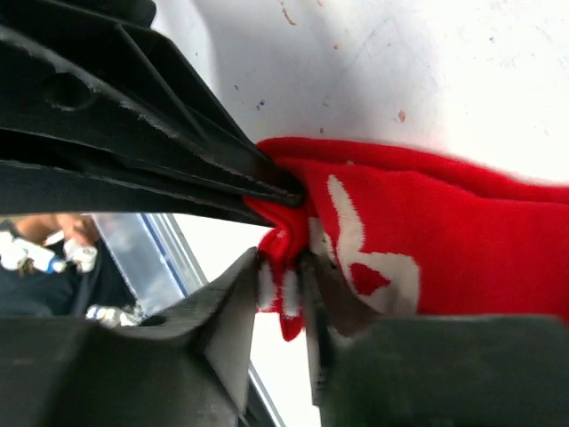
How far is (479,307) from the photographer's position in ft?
0.304

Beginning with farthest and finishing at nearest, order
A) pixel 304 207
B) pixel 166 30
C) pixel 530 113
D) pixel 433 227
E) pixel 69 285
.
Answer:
pixel 69 285, pixel 166 30, pixel 304 207, pixel 433 227, pixel 530 113

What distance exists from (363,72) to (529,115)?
0.139ft

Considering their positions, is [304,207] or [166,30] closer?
[304,207]

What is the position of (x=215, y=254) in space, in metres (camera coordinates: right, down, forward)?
(-0.054, 0.031, 0.250)

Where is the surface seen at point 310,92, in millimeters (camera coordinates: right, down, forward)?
(6, -39, 113)

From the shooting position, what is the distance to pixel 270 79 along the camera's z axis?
12.5cm

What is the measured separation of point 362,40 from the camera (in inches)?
3.58

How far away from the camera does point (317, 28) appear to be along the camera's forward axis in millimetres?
100

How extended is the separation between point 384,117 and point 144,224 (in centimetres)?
32.4

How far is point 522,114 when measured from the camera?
7.0 centimetres

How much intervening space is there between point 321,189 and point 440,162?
0.039 m

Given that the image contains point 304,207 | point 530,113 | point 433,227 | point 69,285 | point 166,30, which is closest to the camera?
point 530,113

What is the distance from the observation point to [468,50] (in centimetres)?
7.3

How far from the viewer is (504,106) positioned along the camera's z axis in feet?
0.237

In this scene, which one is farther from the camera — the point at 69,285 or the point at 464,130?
the point at 69,285

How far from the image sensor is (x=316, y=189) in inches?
4.60

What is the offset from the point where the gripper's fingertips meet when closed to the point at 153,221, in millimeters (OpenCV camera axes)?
(-128, -10, 187)

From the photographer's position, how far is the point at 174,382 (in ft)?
0.184

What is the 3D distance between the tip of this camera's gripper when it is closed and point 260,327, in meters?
0.114

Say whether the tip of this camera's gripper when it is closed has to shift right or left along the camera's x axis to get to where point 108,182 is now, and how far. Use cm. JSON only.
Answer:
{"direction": "left", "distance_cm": 4.4}

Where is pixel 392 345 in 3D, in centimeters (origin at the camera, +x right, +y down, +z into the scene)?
(0.9, 1.3, 3.3)

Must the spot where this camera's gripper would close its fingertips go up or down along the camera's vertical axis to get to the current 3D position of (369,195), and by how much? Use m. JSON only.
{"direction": "up", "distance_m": 0.023}

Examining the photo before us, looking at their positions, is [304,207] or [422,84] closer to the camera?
[422,84]

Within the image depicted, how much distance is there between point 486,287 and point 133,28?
130 millimetres

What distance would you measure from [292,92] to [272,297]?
3.13 inches

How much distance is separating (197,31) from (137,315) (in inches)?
28.50
